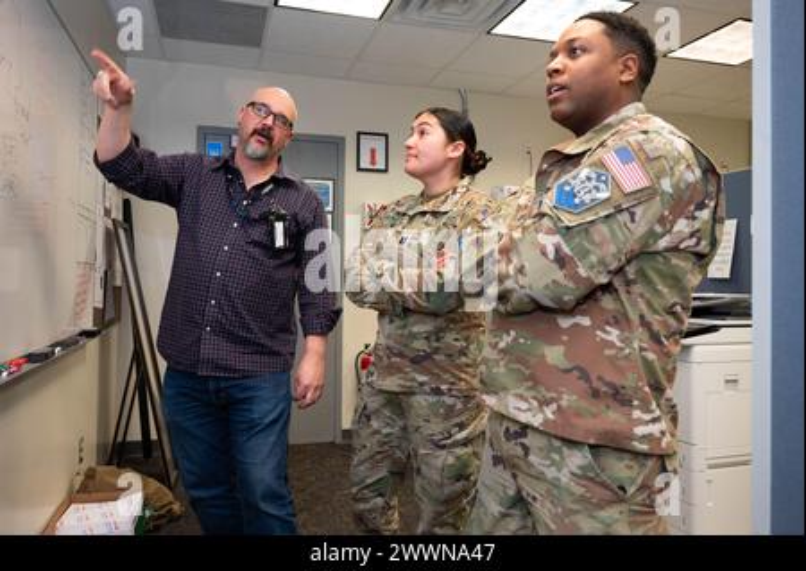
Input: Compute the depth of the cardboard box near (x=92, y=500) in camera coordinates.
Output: 2.93 m
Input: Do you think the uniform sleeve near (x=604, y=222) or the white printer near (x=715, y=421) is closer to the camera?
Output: The uniform sleeve
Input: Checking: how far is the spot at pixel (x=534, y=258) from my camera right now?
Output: 1.59 m
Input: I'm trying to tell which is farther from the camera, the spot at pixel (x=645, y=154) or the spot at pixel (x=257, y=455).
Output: The spot at pixel (x=257, y=455)
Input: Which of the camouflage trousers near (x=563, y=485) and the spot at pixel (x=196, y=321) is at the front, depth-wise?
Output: The camouflage trousers near (x=563, y=485)
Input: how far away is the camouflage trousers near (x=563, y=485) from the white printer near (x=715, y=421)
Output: 1.07 m
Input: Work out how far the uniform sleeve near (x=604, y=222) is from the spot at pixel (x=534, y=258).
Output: 0.16 m
